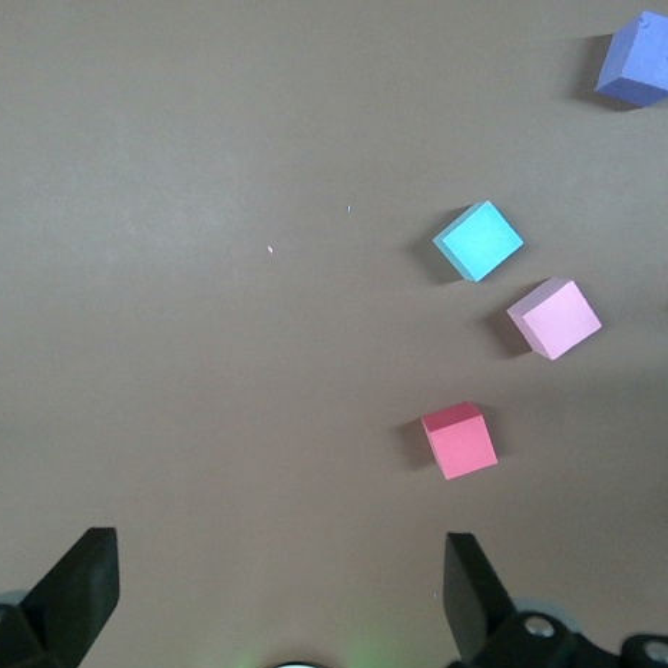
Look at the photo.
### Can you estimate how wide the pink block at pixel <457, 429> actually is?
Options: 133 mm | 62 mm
62 mm

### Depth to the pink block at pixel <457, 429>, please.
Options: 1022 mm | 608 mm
608 mm

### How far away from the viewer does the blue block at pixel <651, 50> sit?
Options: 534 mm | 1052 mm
534 mm

